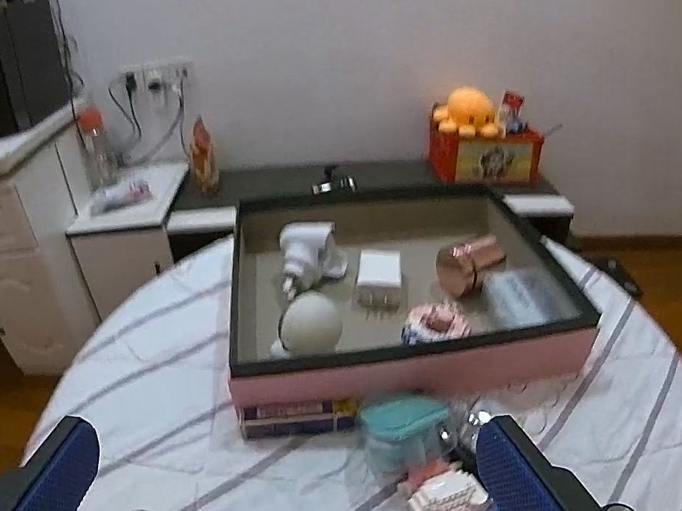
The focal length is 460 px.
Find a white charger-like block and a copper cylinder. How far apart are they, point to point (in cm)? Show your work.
White charger-like block: pixel (378, 276), depth ≈ 39.4 cm
Copper cylinder: pixel (461, 266), depth ≈ 37.5 cm
Gap across the image ≈ 7.1 cm
Depth gap = 39.4 - 37.5 = 1.9 cm
Total distance = √(gap across the image² + depth gap²) = √(7.1² + 1.9²) = 7.3 cm
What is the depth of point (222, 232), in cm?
120.1
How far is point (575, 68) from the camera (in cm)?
120.9
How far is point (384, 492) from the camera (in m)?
0.260
